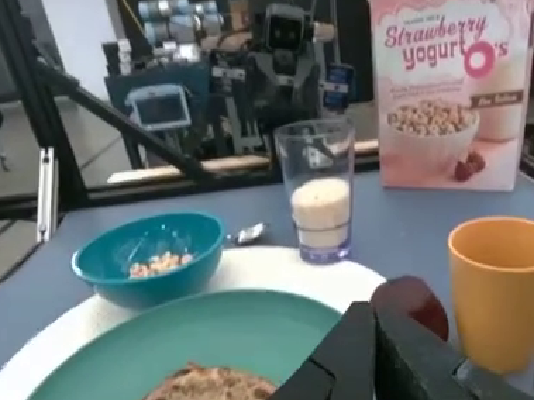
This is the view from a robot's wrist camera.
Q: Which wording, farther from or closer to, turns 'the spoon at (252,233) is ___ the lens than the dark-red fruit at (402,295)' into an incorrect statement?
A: closer to
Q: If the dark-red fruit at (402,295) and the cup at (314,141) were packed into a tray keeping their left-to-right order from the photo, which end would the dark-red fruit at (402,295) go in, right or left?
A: right
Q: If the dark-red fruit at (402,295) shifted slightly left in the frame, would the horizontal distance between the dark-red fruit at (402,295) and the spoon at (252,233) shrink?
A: yes
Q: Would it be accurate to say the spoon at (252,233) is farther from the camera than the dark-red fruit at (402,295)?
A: yes
